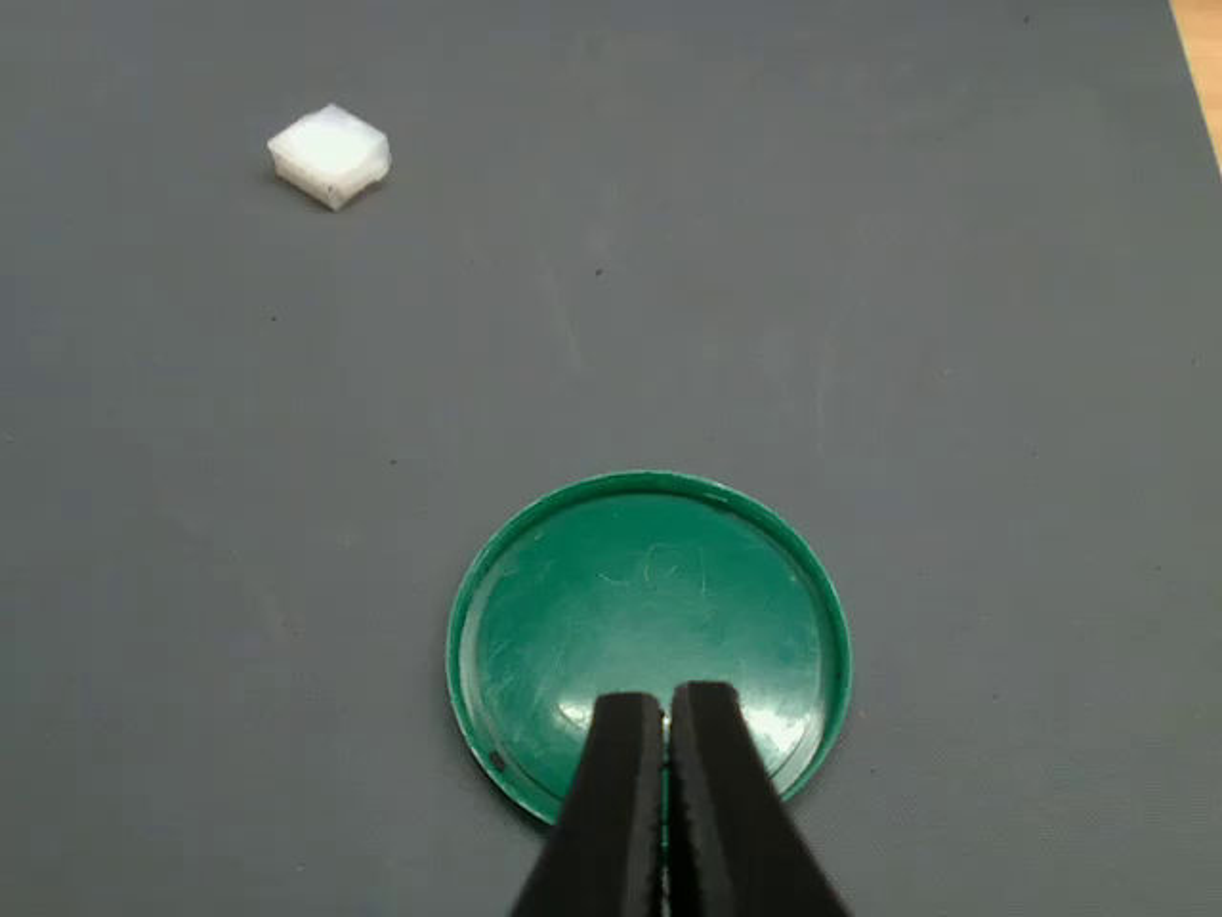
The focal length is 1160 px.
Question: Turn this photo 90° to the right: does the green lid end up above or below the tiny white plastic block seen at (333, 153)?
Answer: below

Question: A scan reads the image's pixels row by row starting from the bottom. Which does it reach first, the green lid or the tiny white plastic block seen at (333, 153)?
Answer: the green lid

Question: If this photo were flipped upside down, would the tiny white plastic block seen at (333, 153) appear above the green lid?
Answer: no

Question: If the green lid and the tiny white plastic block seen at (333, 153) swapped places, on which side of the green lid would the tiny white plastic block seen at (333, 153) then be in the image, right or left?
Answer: right

